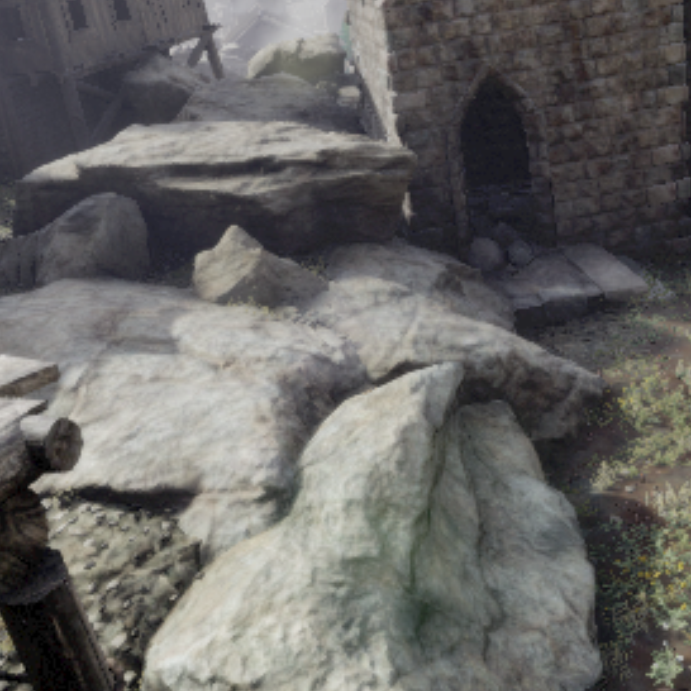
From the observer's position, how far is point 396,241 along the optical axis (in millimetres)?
17161

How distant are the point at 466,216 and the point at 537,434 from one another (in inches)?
261

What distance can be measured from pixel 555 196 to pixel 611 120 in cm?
192

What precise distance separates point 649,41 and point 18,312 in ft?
42.3

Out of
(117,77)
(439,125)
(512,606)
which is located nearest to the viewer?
(512,606)

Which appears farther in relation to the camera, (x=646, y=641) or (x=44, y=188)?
(x=44, y=188)

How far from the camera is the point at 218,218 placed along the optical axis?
48.8 feet

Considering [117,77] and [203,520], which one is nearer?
[203,520]

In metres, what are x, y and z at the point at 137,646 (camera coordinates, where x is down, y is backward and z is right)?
(2.45, -7.47, -1.77)

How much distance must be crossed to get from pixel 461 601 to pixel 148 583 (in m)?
2.86

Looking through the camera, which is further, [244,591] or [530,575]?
[530,575]

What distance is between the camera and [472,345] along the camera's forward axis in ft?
38.1

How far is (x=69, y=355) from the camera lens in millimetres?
10881

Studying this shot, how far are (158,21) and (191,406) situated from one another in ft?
69.1

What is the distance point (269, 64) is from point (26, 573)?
3074 cm

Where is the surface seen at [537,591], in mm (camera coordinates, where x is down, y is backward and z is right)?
(2259, -8590, 1845)

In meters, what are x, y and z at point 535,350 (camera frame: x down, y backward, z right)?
(-0.03, -12.07, 2.73)

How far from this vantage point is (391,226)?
50.4 ft

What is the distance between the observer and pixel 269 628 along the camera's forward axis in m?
6.88

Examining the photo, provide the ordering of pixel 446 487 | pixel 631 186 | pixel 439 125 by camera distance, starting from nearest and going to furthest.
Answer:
pixel 446 487 < pixel 439 125 < pixel 631 186

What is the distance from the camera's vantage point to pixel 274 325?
11.9 metres

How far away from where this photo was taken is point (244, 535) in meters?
8.22

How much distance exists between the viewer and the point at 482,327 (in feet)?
40.4
